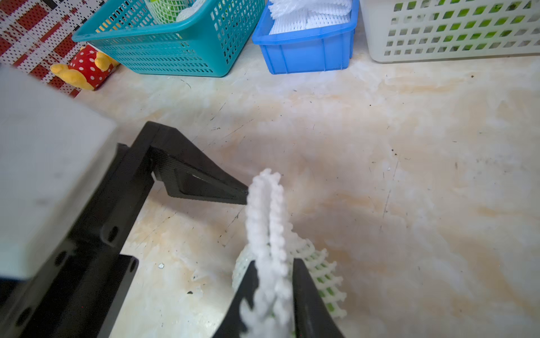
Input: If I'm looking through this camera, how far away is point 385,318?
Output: Approximately 14.6 cm
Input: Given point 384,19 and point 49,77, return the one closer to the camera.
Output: Point 384,19
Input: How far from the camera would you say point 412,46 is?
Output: Approximately 21.1 cm
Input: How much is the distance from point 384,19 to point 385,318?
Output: Approximately 25.3 cm
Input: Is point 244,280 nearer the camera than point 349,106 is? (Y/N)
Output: Y
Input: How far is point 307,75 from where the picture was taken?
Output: Approximately 28.3 cm
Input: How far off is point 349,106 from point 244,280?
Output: Approximately 22.5 cm
